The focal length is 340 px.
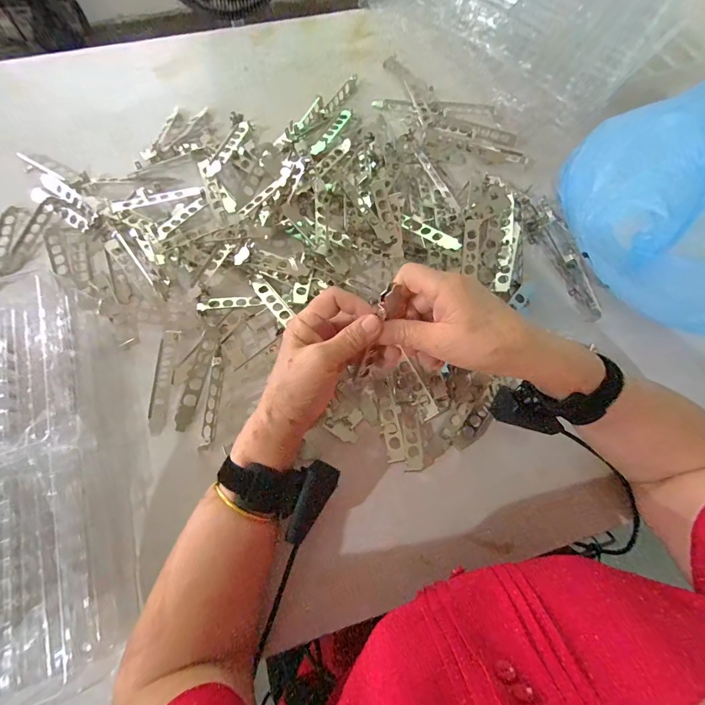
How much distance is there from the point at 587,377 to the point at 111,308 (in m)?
0.515

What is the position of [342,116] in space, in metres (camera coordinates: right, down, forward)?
(-0.016, -0.368, 0.536)

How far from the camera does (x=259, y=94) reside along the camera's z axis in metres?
0.566

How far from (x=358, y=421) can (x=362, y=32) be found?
712 mm

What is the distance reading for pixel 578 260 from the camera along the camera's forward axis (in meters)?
0.467

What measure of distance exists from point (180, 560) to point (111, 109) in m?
0.679

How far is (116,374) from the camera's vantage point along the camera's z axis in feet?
1.313

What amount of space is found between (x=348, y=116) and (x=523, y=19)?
10.36 inches

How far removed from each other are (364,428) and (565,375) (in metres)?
0.203

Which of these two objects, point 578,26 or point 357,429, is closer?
point 357,429

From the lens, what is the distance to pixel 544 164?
553 millimetres

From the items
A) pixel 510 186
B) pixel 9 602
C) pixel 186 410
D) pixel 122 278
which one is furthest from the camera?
pixel 510 186

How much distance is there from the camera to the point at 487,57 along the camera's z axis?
0.520 metres

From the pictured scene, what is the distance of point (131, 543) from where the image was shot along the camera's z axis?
35.0 cm

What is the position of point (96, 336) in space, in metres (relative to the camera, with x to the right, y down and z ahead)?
(-0.293, -0.018, 0.393)

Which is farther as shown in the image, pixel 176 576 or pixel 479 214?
pixel 479 214

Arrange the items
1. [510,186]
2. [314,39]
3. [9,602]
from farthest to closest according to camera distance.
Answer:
[314,39]
[510,186]
[9,602]

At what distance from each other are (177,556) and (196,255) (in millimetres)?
340

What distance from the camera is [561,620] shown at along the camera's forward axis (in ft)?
0.753

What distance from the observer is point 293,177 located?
472mm

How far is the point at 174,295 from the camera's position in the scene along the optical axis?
17.17 inches

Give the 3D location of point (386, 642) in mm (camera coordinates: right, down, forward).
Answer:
(24, 199, 235)

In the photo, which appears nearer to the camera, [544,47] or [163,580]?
[163,580]
